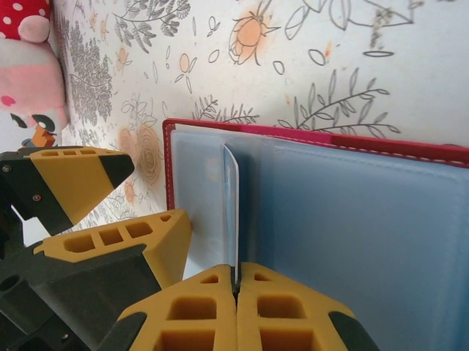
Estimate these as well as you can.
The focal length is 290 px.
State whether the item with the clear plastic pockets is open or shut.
It is lying open.

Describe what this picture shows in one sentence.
Yellow and black gripper fingers are at a red-edged holder with pale blue clear pockets, on a white surface printed with plants, with a pink toy in the corner.

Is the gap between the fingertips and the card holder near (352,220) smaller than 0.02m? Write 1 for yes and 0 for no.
0

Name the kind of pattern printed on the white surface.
Line-drawn leaves and flowers

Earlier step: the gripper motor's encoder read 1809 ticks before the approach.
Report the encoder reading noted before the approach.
The encoder read 1809 ticks.

